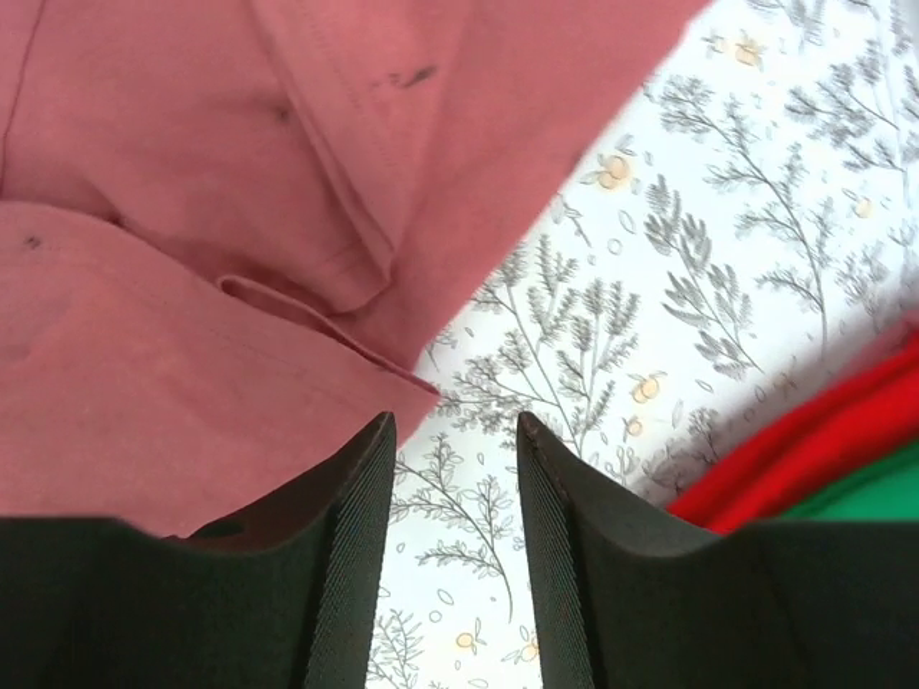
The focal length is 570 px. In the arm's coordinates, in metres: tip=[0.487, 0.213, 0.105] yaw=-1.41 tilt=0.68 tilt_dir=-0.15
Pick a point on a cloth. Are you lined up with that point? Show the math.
Cloth: pixel (866, 416)
Going straight down, the gripper lands at: (409, 356)
Gap right in the picture: about 0.197 m
Gap up in the picture: about -0.031 m
Picture right, in the arm's axes = (cos(yaw), sin(yaw)) = (cos(-1.41), sin(-1.41)) = (0.160, -0.987)
Picture up, in the arm's axes = (-sin(yaw), cos(yaw)) = (0.987, 0.160)
Move = gap right * picture right + gap up * picture up = 0.197 * (0.160, -0.987) + (-0.031) * (0.987, 0.160) = (0.001, -0.199) m
Goal = tip + move = (0.487, 0.213) + (0.001, -0.199) = (0.488, 0.014) m
Distance to move = sqrt(0.001^2 + (-0.199)^2) = 0.199 m
Lined up (within 0.02 m)? 0.199 >= 0.02, so no
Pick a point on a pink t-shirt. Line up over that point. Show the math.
Pink t-shirt: pixel (260, 194)
Going straight down, the gripper lands at: (409, 356)
Gap right in the picture: about -0.050 m
Gap up in the picture: about 0.060 m
Picture right, in the arm's axes = (cos(yaw), sin(yaw)) = (cos(-1.41), sin(-1.41)) = (0.160, -0.987)
Picture up, in the arm's axes = (-sin(yaw), cos(yaw)) = (0.987, 0.160)
Move = gap right * picture right + gap up * picture up = -0.050 * (0.160, -0.987) + 0.060 * (0.987, 0.160) = (0.051, 0.059) m
Goal = tip + move = (0.487, 0.213) + (0.051, 0.059) = (0.538, 0.272) m
Distance to move = sqrt(0.051^2 + 0.059^2) = 0.078 m
Lined up already (within 0.02 m)? 0.078 >= 0.02, so no
